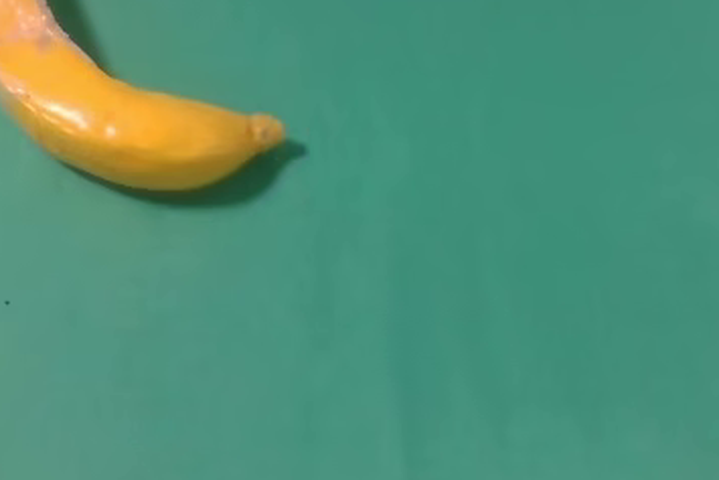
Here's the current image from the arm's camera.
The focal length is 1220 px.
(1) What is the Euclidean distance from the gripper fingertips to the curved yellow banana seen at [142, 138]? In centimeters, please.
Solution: About 29.9 centimeters.
